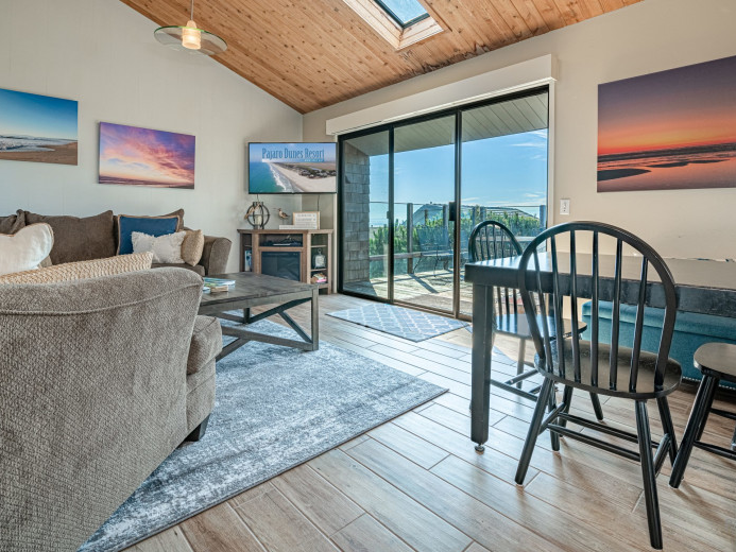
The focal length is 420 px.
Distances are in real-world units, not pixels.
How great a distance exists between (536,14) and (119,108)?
4085mm

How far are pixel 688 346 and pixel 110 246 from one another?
15.0ft

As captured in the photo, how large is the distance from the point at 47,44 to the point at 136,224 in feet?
6.10

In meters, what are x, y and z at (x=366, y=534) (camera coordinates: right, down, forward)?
(0.00, 0.77, 1.25)

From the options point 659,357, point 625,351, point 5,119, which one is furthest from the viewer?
point 5,119

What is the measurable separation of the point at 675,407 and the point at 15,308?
8.74 feet

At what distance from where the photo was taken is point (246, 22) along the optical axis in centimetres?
422

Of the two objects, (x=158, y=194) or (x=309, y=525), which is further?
(x=158, y=194)

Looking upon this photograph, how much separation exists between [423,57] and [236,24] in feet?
6.39

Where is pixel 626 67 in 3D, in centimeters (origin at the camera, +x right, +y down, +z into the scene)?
(181, -147, 292)

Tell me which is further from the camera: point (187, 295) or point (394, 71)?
point (394, 71)

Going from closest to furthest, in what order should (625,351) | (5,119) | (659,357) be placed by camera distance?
1. (659,357)
2. (625,351)
3. (5,119)

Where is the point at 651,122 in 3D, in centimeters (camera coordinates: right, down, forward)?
(192, -104, 280)

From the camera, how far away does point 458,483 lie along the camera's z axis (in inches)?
58.5

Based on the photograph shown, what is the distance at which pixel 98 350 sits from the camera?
0.99m

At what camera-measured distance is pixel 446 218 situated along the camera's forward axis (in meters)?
4.23

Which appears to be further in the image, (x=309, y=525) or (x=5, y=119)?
(x=5, y=119)

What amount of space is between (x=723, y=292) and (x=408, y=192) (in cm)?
370

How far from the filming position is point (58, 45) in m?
4.05

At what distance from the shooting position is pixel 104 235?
3994 millimetres

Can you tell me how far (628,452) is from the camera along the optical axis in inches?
53.9

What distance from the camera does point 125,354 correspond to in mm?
1091

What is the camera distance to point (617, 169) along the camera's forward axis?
296 cm
